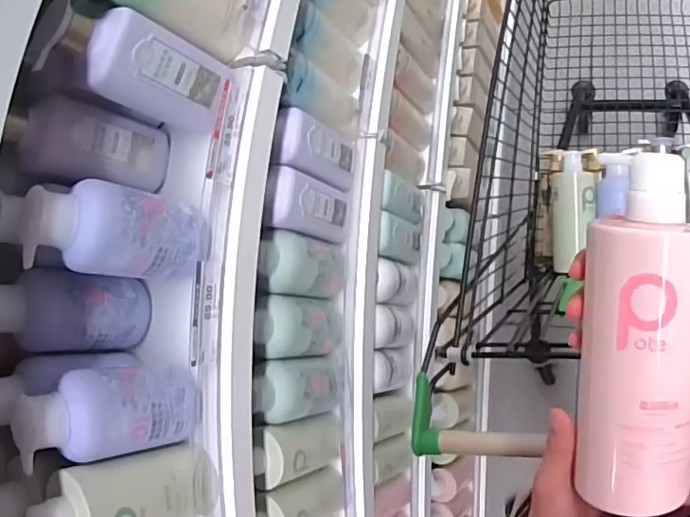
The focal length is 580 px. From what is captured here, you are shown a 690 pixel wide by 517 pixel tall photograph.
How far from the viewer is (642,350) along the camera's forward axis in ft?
0.911

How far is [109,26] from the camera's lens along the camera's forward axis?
463 millimetres

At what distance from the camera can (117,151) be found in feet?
1.889

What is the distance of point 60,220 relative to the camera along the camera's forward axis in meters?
0.455

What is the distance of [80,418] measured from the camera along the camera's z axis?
453mm

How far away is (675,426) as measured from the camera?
0.277 meters

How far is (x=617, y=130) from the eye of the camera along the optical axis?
997 mm

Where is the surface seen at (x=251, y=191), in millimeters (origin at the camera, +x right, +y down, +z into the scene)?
(-100, -70, 602)

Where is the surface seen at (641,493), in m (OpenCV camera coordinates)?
(0.172, 0.142, 0.293)

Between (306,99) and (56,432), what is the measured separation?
0.494m

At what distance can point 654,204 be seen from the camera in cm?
29.0

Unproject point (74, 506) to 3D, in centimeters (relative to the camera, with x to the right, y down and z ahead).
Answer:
(-25.1, 19.0, 43.1)

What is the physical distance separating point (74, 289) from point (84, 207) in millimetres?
112

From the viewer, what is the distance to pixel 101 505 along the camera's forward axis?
442mm
